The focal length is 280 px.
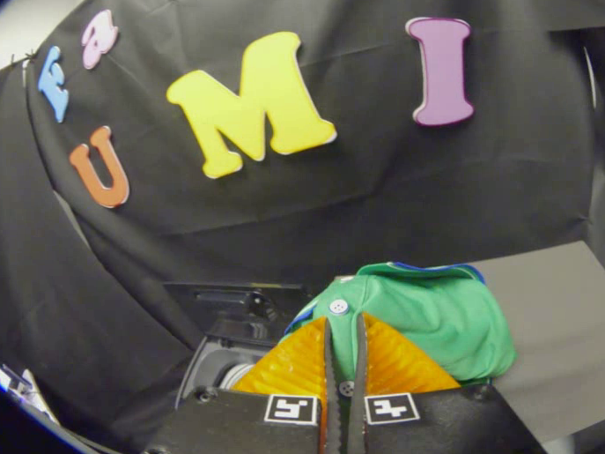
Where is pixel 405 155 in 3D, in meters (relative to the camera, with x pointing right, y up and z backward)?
(0.224, 0.180, -0.578)

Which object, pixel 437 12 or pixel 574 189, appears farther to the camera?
pixel 574 189

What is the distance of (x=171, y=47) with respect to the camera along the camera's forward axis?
0.498m

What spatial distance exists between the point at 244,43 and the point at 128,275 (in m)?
1.133

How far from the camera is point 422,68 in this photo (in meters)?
0.453

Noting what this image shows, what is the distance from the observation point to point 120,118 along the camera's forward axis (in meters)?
0.654

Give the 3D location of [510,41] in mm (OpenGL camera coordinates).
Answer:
(421, 449, -343)

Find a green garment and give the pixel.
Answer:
[430, 317]

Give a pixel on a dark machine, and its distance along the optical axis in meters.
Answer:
(225, 325), 0.572 meters

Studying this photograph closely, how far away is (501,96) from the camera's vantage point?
0.432 metres

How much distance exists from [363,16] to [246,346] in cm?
87.8

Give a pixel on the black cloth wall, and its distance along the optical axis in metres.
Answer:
(341, 174), 0.639 metres

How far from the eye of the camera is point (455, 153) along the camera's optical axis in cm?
54.7

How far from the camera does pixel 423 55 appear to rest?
43.3cm

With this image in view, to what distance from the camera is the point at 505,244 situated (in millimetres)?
637

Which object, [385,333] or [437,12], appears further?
[437,12]

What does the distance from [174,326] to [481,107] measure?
1544 millimetres

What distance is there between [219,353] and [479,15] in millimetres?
1089

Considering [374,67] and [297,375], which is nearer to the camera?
[297,375]

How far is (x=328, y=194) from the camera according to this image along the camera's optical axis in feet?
2.221
